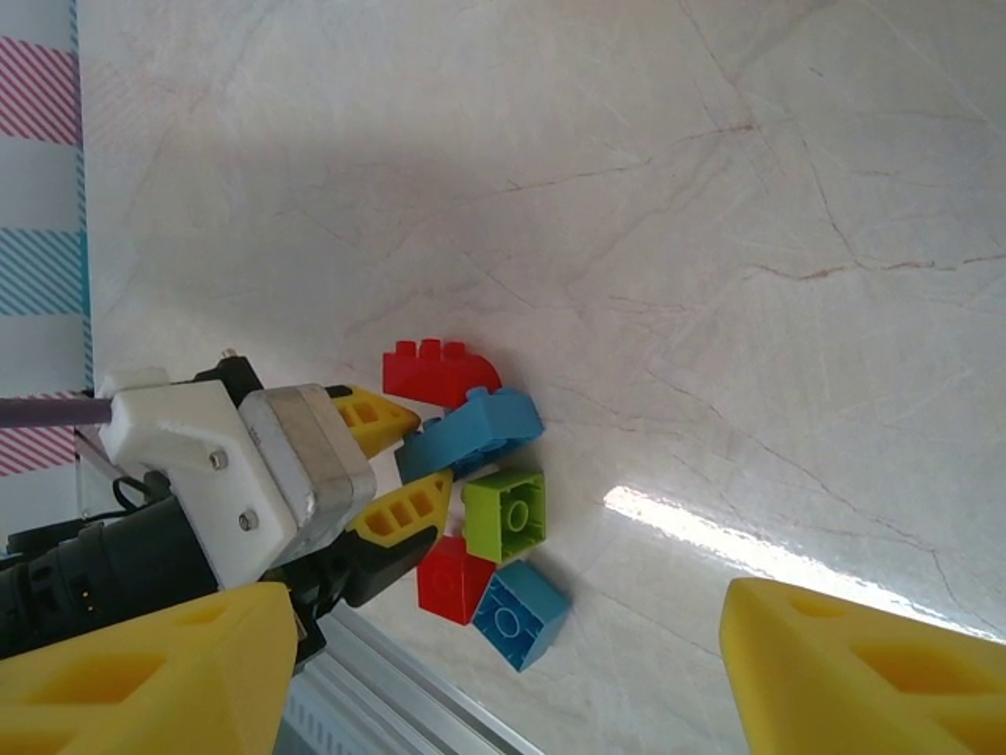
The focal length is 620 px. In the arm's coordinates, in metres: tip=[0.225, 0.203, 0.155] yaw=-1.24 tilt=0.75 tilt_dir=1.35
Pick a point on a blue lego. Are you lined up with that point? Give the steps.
Blue lego: at (522, 612)
Spot straight below the gripper: (777, 448)
Error right in the picture ≈ -0.096 m
Error up in the picture ≈ -0.080 m
Picture right, in the arm's axes = (cos(yaw), sin(yaw)) = (cos(-1.24), sin(-1.24)) = (0.325, -0.946)
Picture up, in the arm's axes = (-sin(yaw), cos(yaw)) = (0.946, 0.325)
Move = error right × picture right + error up × picture up = -0.096 × (0.325, -0.946) + (-0.080) × (0.946, 0.325) = (-0.107, 0.065) m
Target = tip + move = (0.225, 0.203) + (-0.107, 0.065) = (0.118, 0.268) m
Length of the move = √((-0.107)² + 0.065²) = 0.125 m
Lined up (within 0.02 m)? 0.125 ≥ 0.02, so no
